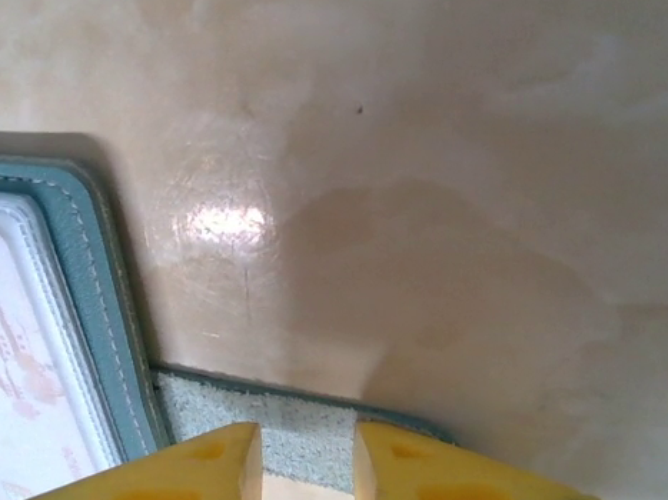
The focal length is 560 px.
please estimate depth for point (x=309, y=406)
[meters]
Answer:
Around 0.095 m.
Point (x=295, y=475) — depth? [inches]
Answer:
Estimated at 4.2 in.
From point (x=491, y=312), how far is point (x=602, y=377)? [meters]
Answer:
Close to 0.017 m.
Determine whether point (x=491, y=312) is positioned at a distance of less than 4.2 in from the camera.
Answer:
yes
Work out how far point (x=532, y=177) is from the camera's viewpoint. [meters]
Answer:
0.064 m, roughly.
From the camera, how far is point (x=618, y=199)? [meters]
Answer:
0.062 m.
